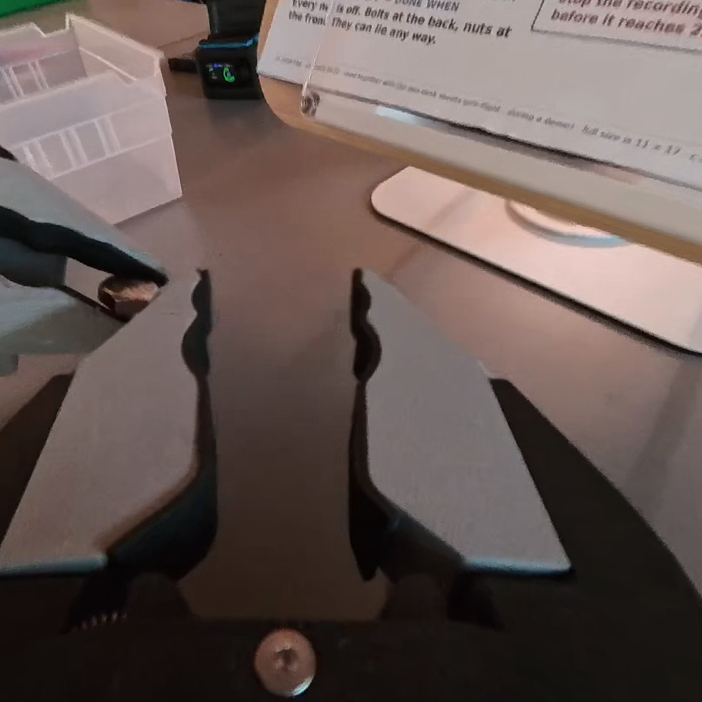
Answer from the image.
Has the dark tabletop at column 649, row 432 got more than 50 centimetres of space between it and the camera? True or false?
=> False.
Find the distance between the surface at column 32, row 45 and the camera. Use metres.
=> 0.389 metres.
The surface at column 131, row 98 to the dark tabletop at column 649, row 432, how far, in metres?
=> 0.333 metres.
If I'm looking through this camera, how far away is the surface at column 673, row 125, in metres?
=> 0.175 metres.
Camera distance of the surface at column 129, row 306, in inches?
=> 5.7 inches.
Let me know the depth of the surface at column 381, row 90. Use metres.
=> 0.231 metres.
